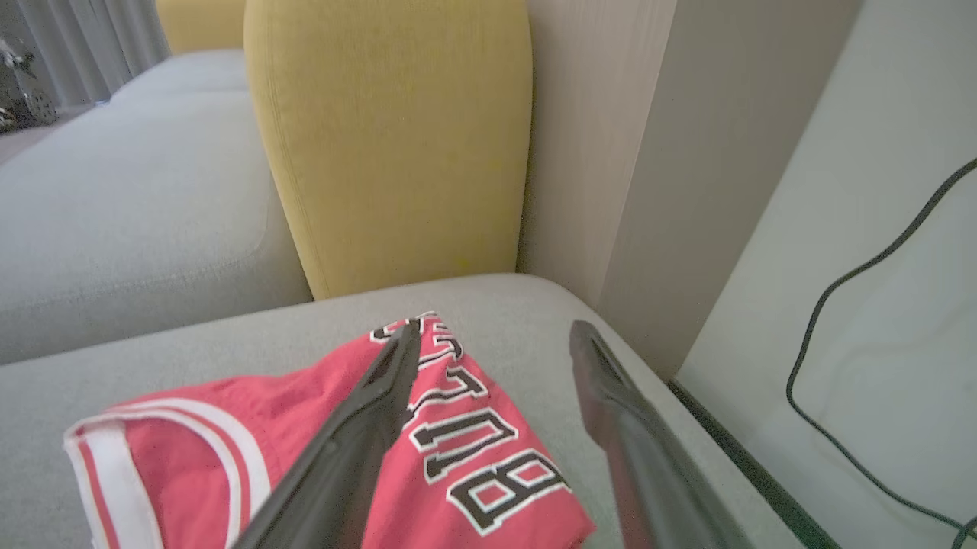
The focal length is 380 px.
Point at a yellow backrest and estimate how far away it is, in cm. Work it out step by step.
Position in the image: (389, 145)
Edges: (266, 150), (529, 150)
Span in pixels = 529 - 266 = 263 px
Physical span ≈ 29.6 cm
Depth = focal length * physical span / span in pixels = 380 * 29.6 / 263 = 42.8 cm
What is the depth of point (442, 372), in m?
0.210
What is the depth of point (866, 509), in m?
0.392
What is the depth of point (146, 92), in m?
1.115
